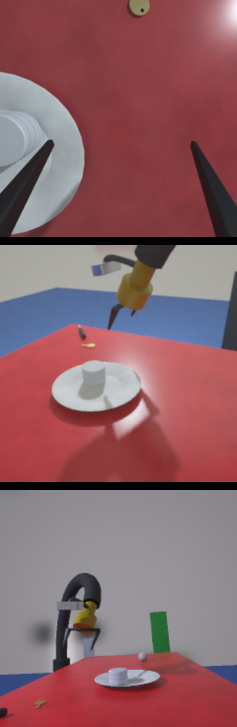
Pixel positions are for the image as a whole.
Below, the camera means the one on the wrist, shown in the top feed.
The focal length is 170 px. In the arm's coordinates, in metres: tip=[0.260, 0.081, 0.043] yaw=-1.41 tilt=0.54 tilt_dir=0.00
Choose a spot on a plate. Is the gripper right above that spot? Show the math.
Plate: pixel (52, 126)
Spot straight below the gripper: (122, 120)
Error right in the image ~ -0.076 m
Error up in the image ~ -0.005 m
Image right, in the arm's axes = (cos(yaw), sin(yaw)) = (cos(-1.41), sin(-1.41)) = (0.160, -0.987)
Image up, in the arm's axes = (-sin(yaw), cos(yaw)) = (0.987, 0.160)
Move = error right * image right + error up * image up = -0.076 * (0.160, -0.987) + (-0.005) * (0.987, 0.160) = (-0.017, 0.074) m
Target = tip + move = (0.260, 0.081) + (-0.017, 0.074) = (0.243, 0.155) m
Length of the move = sqrt((-0.017)**2 + 0.074**2) = 0.076 m
Lined up (within 0.02 m)? 0.076 >= 0.02, so no
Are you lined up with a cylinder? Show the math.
Cylinder: pixel (8, 138)
Spot straight below the gripper: (122, 120)
Error right in the image ~ -0.104 m
Error up in the image ~ -0.009 m
Image right, in the arm's axes = (cos(yaw), sin(yaw)) = (cos(-1.41), sin(-1.41)) = (0.160, -0.987)
Image up, in the arm's axes = (-sin(yaw), cos(yaw)) = (0.987, 0.160)
Move = error right * image right + error up * image up = -0.104 * (0.160, -0.987) + (-0.009) * (0.987, 0.160) = (-0.026, 0.101) m
Target = tip + move = (0.260, 0.081) + (-0.026, 0.101) = (0.234, 0.182) m
Length of the move = sqrt((-0.026)**2 + 0.101**2) = 0.104 m
Lined up (within 0.02 m)? 0.104 >= 0.02, so no
